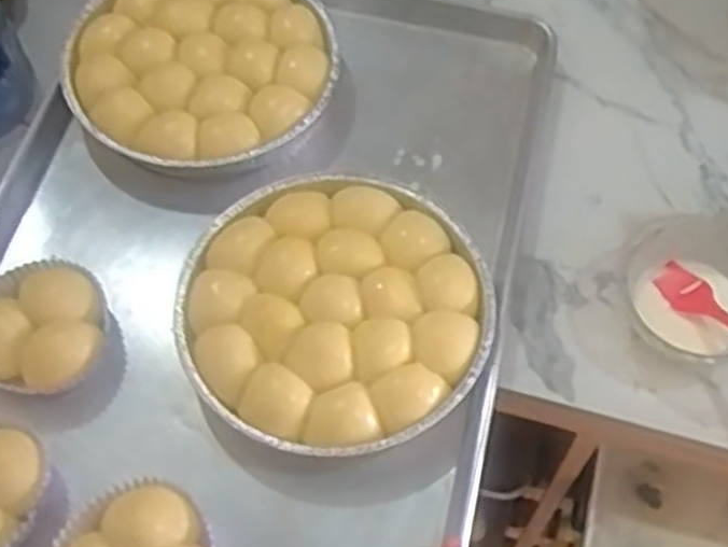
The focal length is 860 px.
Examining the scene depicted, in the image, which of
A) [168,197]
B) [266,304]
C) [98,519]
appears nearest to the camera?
[98,519]

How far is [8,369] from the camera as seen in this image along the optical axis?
1.964 ft

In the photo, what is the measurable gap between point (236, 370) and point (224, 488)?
0.080m

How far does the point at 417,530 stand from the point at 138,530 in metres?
0.178

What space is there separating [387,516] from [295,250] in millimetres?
198

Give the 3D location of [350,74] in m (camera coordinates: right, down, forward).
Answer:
(-0.010, -0.169, 0.746)

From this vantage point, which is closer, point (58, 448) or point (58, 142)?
point (58, 448)

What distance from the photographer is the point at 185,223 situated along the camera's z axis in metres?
0.679

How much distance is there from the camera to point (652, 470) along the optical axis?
73.4 centimetres

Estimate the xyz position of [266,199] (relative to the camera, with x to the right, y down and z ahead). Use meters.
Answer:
(-0.072, -0.054, 0.650)

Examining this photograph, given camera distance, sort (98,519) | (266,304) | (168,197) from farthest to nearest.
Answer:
(168,197) → (266,304) → (98,519)

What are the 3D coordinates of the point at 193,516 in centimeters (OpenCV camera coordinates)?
(-10.8, 15.5, 54.3)

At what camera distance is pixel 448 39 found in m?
0.774

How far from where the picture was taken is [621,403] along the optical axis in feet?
1.993

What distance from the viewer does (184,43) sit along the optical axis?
716 mm

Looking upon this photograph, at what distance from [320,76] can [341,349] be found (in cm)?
24.6

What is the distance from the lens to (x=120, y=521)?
541mm

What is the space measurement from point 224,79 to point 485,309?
0.930 feet

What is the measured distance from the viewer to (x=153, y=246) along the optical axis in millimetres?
674

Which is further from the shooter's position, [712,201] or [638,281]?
[712,201]

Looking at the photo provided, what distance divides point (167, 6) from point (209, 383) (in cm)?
34.0

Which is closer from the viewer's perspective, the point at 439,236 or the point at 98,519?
the point at 98,519

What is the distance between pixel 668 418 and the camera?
1.968 feet
